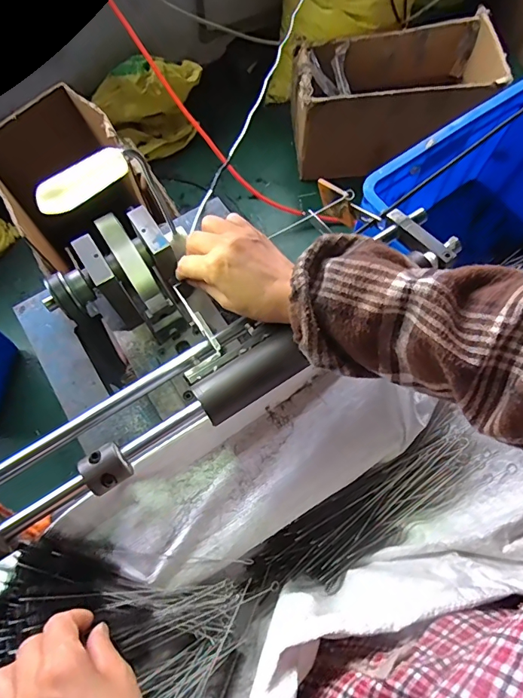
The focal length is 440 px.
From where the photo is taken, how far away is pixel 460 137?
75.5 cm

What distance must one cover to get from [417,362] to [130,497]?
1.022 ft

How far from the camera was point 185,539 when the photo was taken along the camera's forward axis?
45.5 centimetres

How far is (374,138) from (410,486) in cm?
99.8

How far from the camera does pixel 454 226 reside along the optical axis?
919 millimetres

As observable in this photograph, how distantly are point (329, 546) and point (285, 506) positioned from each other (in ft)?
0.231

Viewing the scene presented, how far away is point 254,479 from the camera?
1.561ft

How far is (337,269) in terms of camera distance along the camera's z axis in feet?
1.217

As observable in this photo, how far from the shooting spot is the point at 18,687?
0.284 meters

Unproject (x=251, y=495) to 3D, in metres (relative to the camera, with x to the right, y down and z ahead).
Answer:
(-0.011, 0.157, 0.472)

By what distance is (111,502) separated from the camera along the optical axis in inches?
17.78

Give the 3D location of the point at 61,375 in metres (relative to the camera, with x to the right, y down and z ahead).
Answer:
(-0.240, 0.032, 0.527)

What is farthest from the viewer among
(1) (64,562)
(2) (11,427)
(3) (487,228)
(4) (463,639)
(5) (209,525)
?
(2) (11,427)

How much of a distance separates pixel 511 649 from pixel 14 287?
1.359 metres

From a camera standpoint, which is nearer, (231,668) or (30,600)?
(30,600)

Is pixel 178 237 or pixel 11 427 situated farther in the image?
pixel 11 427

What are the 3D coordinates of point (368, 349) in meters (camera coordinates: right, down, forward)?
(0.091, 0.000, 0.371)

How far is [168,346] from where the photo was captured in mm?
501

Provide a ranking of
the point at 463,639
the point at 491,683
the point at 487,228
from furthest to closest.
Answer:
the point at 487,228, the point at 463,639, the point at 491,683

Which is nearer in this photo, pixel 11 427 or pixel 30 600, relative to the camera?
pixel 30 600

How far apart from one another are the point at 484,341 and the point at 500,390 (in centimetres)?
4.1

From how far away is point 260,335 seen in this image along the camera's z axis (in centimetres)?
43.1

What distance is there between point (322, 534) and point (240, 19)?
155.9 cm
